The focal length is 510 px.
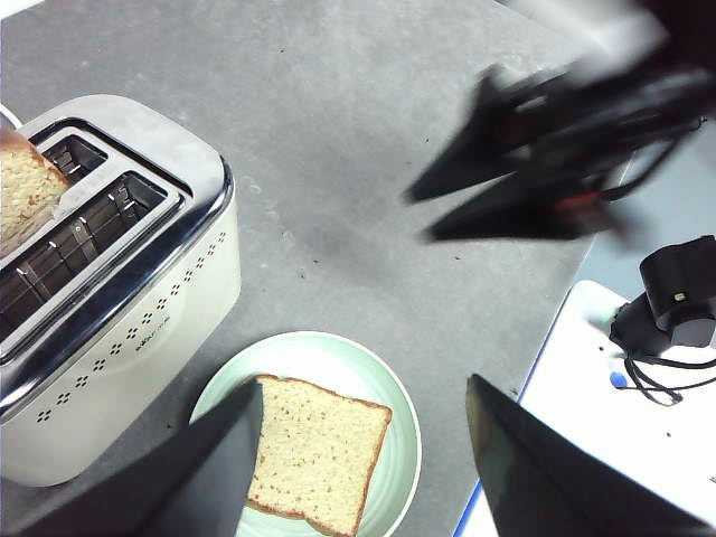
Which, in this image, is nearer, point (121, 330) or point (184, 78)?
point (121, 330)

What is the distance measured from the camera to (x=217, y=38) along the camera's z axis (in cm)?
72.6

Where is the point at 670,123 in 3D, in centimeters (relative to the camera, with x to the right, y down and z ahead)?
(15.0, -7.2, 25.2)

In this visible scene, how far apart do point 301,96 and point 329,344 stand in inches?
14.98

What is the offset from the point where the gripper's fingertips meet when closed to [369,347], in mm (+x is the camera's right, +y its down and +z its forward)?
(2, 50, 395)

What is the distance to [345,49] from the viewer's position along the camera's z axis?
765 millimetres

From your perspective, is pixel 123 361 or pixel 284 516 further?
pixel 284 516

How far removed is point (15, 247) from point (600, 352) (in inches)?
21.59

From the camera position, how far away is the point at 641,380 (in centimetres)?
54.9

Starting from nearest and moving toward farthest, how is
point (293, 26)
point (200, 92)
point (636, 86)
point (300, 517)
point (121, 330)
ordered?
1. point (636, 86)
2. point (121, 330)
3. point (300, 517)
4. point (200, 92)
5. point (293, 26)

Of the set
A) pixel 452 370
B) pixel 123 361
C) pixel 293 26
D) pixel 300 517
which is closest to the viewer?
pixel 123 361

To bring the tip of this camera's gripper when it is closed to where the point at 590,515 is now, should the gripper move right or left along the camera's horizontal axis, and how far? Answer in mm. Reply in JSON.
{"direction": "right", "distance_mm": 29}

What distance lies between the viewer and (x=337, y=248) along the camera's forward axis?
576 mm

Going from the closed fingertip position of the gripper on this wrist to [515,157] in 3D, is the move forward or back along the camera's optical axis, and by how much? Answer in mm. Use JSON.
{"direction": "forward", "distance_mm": 168}

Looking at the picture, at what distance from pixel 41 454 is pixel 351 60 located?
63.2cm

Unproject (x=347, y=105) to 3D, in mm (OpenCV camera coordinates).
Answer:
(-26, -226, 704)

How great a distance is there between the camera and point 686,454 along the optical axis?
20.36 inches

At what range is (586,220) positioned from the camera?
277 mm

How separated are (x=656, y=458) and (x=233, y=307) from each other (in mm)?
451

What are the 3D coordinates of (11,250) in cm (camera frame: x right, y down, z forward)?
(-22.1, -1.2, 31.8)

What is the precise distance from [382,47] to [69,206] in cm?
58.1

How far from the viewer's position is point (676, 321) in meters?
0.487

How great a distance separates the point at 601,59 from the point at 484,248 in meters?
0.368

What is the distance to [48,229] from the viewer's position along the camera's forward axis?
1.073 ft

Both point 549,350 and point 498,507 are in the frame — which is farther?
point 549,350

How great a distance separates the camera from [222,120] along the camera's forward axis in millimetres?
648

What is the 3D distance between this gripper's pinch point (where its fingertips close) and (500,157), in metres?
0.215
